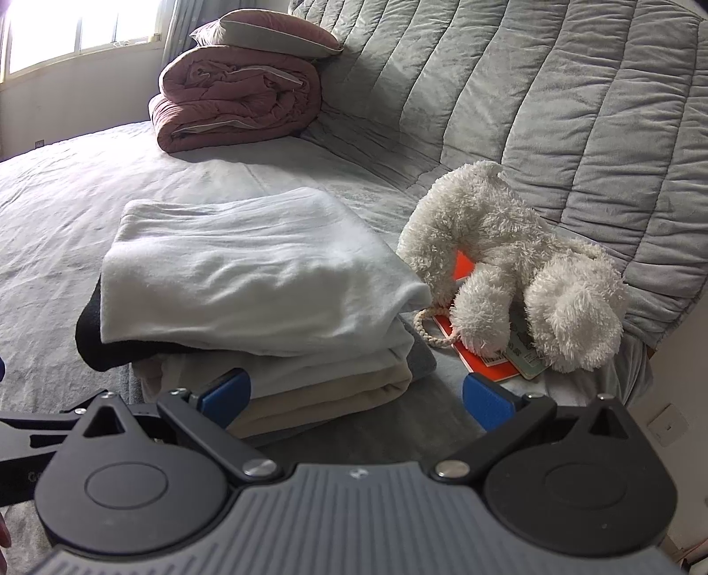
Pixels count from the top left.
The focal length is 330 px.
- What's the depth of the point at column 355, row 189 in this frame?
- 24.0 in
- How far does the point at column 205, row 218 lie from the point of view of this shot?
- 8.2 in
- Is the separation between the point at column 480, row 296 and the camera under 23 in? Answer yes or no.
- yes
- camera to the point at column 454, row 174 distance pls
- 14.9 in
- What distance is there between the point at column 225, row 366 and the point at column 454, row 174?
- 13.5 in
